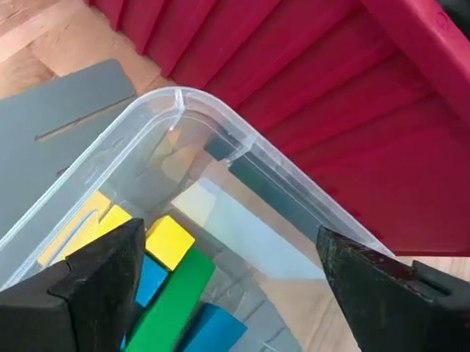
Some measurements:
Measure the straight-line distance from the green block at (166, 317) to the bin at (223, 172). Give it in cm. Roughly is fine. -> 12 centimeters
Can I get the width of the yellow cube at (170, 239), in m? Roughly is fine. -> 0.03 meters
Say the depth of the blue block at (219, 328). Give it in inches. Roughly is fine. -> 10 inches
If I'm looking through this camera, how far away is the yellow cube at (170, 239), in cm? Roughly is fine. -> 23 centimeters
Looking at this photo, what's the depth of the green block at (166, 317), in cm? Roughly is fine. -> 23 centimeters
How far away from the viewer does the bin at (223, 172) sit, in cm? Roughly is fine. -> 17 centimeters
